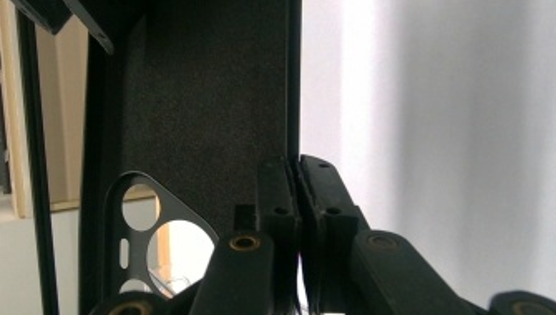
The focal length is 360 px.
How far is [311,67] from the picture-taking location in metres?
0.25

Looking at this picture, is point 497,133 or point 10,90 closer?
point 497,133

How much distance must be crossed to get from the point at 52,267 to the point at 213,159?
1120 mm

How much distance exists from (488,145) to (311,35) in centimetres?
13.2

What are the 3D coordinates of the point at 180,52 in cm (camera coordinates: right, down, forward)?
(-3.5, -3.8, 12.8)

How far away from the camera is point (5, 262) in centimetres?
113.8

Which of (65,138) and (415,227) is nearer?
(415,227)

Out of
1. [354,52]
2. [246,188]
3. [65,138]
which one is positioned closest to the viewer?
[246,188]

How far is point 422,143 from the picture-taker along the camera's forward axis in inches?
7.74

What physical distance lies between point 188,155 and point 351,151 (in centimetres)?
13.5

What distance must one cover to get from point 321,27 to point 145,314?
0.733 feet

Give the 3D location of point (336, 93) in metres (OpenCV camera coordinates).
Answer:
(0.037, -0.041, 0.237)

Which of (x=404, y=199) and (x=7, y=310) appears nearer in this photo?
(x=404, y=199)

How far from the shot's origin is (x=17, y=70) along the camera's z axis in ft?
3.66

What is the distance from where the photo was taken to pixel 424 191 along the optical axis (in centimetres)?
19.8

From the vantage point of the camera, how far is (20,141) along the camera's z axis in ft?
3.78

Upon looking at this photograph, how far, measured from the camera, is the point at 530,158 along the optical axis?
161mm

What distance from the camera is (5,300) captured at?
3.745ft

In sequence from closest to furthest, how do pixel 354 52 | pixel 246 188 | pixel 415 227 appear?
pixel 246 188
pixel 415 227
pixel 354 52

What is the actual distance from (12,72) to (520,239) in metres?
1.40

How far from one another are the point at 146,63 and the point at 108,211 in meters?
0.06

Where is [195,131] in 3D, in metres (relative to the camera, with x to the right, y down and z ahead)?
(-0.028, -0.009, 0.120)

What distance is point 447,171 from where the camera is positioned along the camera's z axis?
188mm
